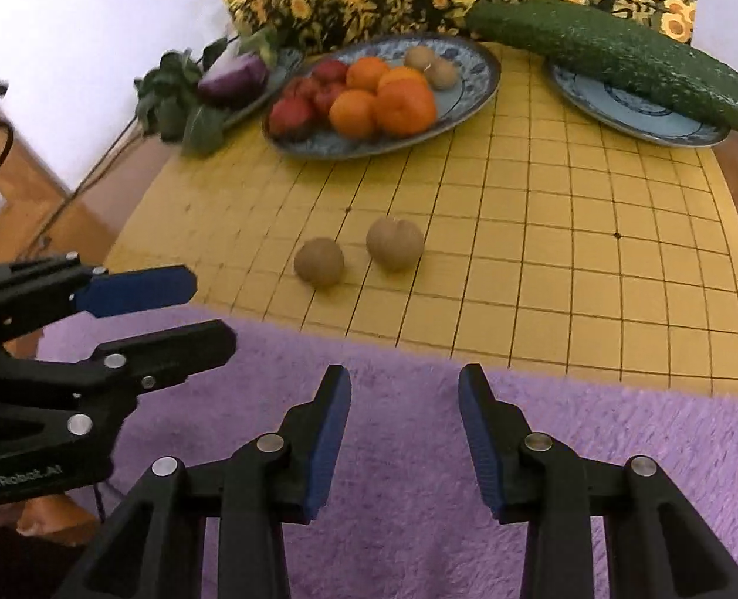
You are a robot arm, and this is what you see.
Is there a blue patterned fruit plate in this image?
yes
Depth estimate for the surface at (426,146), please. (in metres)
0.203 metres
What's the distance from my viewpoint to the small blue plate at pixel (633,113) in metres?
0.166 metres
